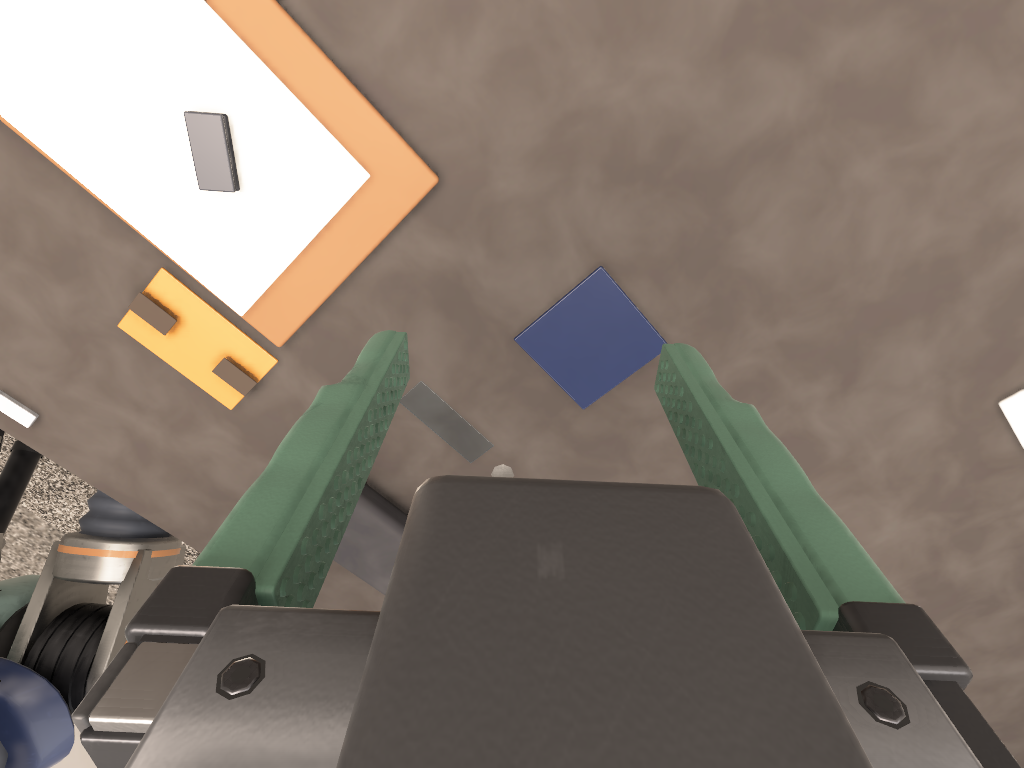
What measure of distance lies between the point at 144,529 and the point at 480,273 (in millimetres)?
613

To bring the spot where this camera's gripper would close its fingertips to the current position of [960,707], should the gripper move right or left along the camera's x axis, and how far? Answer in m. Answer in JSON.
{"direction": "right", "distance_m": 0.049}

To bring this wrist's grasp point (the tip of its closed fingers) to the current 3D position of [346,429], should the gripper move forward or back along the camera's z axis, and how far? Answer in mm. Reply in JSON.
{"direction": "back", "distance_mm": 54}

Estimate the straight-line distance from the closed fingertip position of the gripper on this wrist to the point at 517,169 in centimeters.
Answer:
17.5

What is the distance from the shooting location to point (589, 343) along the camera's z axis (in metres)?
0.35

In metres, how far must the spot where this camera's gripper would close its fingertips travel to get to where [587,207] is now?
0.17

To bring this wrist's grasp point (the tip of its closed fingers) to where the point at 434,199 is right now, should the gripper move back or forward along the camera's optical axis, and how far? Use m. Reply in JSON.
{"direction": "forward", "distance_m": 0.139}

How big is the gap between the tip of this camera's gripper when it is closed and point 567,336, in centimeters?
18.1

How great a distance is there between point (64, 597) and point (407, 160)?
2.372 ft

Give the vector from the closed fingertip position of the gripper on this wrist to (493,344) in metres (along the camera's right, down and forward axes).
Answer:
(-0.020, -0.019, 0.183)

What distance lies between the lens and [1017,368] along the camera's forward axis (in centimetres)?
35.1

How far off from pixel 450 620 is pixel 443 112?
0.30 meters

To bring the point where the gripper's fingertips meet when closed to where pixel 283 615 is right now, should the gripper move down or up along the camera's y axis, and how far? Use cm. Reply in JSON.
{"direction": "down", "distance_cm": 3.5}

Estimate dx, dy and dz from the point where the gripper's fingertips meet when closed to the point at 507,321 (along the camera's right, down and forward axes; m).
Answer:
(-0.010, -0.034, 0.175)

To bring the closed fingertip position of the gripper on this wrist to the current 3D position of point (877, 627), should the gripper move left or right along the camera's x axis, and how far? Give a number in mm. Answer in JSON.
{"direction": "right", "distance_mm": 44}

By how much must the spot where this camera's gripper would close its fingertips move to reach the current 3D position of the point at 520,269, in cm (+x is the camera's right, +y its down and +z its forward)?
(-0.2, -6.5, 15.8)

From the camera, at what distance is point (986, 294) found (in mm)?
328

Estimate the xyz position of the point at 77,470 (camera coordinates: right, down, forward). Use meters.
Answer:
(-0.347, 0.069, 0.411)

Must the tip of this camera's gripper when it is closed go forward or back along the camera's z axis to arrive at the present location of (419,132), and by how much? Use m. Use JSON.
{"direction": "forward", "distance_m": 0.122}

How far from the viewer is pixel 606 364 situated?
0.35 metres
